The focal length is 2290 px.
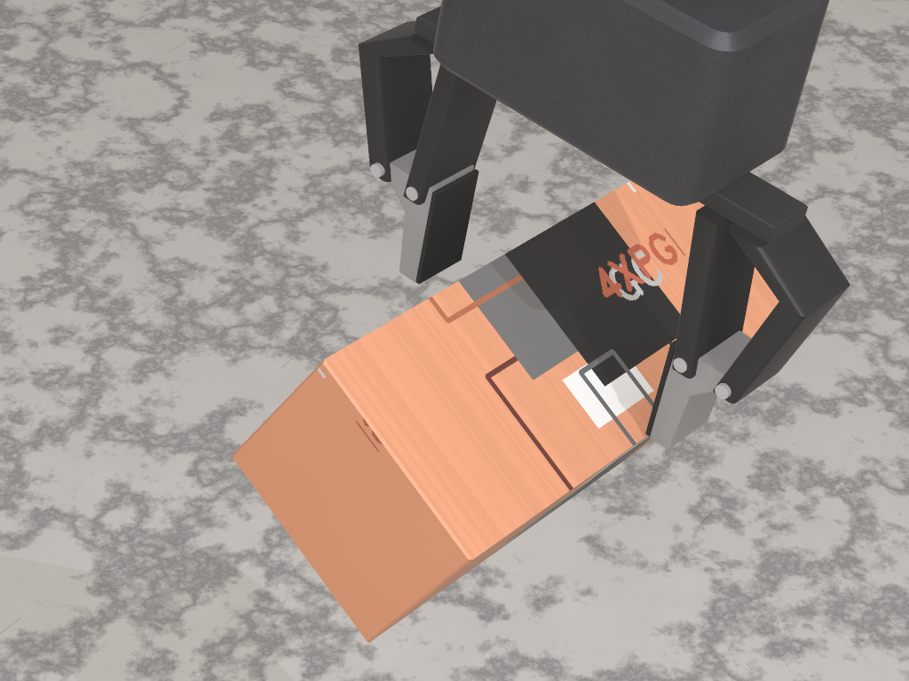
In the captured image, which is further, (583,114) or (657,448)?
(657,448)

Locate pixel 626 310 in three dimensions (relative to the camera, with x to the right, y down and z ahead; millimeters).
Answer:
(53, -9, 705)

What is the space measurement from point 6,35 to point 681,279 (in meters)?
1.81

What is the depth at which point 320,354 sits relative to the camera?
2003mm

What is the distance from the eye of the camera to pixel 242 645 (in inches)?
67.34

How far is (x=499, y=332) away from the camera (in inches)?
26.59

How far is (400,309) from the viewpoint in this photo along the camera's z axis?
206.2 centimetres

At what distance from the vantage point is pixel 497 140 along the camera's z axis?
2.30 m

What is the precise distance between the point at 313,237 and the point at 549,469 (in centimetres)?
150.2

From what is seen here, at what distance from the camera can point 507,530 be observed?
64.2 cm

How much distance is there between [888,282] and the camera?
6.994ft

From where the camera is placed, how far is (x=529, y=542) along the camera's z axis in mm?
1818

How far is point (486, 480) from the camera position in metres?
0.65

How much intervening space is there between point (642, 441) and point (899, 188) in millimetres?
1620

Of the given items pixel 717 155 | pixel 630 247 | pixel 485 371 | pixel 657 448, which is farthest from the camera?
pixel 657 448

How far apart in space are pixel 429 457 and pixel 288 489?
0.05 m

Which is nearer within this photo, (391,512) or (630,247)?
(391,512)

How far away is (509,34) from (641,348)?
11.9 cm

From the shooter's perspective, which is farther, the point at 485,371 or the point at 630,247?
the point at 630,247

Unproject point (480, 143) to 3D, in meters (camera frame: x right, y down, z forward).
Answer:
(0.008, -0.061, 0.710)

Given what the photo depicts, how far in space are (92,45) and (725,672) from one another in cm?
107.3

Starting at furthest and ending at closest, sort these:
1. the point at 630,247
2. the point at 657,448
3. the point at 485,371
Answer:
1. the point at 657,448
2. the point at 630,247
3. the point at 485,371

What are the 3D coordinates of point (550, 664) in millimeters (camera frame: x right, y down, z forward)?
(72, 242, 1709)
